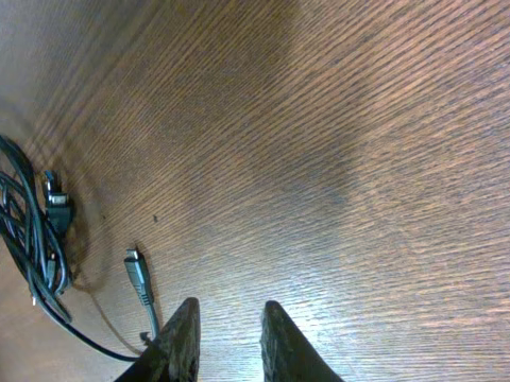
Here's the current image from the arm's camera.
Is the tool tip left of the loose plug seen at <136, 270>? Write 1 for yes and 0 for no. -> 0
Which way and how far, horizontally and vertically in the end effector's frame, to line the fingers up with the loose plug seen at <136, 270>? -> The gripper should go 7.1 centimeters left and 8.5 centimeters down.
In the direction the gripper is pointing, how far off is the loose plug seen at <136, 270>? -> 13.0 centimeters or so.
